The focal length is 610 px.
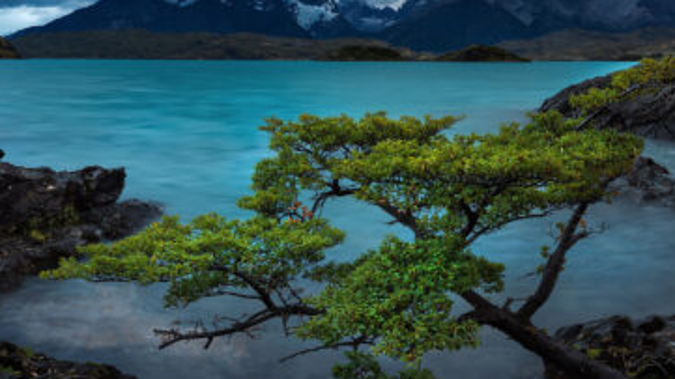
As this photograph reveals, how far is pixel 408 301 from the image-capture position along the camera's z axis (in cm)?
1045

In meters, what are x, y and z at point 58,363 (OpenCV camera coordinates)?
(-5.84, 3.67, 13.98)

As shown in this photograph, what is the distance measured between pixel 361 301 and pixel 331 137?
5368 mm

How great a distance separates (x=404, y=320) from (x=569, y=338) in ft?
26.6

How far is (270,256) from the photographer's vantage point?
39.2ft

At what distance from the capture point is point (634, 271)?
22875mm

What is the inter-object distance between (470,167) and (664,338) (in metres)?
7.96

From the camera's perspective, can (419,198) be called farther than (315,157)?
No

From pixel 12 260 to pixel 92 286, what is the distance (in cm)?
275

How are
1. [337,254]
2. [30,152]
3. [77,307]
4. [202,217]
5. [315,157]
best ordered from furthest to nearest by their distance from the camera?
1. [30,152]
2. [337,254]
3. [77,307]
4. [315,157]
5. [202,217]

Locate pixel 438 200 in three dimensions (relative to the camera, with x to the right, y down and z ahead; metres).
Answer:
(2.04, 0.22, 12.19)

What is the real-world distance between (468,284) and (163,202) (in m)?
27.5

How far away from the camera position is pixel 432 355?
55.7 feet

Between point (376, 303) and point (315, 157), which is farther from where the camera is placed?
point (315, 157)

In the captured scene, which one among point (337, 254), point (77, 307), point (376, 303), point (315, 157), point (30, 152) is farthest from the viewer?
point (30, 152)

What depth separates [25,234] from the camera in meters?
25.1

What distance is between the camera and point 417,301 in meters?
10.5

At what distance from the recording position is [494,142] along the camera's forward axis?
1398cm

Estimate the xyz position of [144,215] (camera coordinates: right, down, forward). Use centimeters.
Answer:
(-922, 123, 3117)

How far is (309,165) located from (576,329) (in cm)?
871

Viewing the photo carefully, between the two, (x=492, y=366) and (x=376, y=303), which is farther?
(x=492, y=366)

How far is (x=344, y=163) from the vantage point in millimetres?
12552

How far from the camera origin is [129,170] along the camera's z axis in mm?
45498
